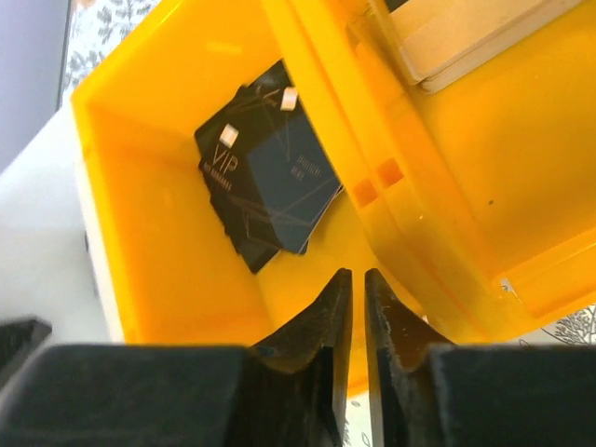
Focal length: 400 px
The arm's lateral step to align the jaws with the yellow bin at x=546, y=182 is 7.8 centimetres right.
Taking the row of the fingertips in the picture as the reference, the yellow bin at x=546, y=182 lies above it.
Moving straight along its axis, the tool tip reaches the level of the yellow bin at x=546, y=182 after 3.9 centimetres.
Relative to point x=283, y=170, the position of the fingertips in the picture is lower.
